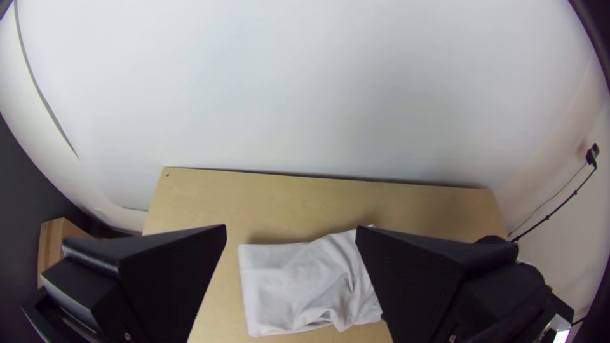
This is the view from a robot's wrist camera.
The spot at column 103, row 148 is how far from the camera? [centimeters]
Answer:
47.1
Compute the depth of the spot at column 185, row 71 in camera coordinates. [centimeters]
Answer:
32.9
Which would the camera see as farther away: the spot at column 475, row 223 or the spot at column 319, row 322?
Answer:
spot at column 475, row 223
